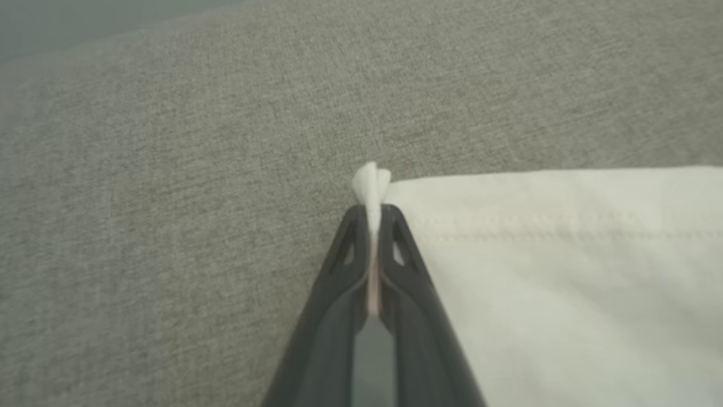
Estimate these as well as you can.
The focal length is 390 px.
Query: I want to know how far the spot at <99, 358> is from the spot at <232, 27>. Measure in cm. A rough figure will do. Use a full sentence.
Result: The 3D distance between the spot at <99, 358> and the spot at <232, 27> comes to 11 cm.
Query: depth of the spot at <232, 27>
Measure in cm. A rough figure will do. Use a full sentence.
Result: The photo places the spot at <232, 27> at a depth of 13 cm.
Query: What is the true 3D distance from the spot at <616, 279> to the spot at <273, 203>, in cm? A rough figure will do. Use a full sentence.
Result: The spot at <616, 279> and the spot at <273, 203> sit about 9 cm from each other.
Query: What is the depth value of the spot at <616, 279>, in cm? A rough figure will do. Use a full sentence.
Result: Relative to the camera, the spot at <616, 279> sits at a depth of 9 cm.
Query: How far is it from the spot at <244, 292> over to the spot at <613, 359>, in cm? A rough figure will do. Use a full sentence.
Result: The spot at <244, 292> and the spot at <613, 359> are 8 cm apart.
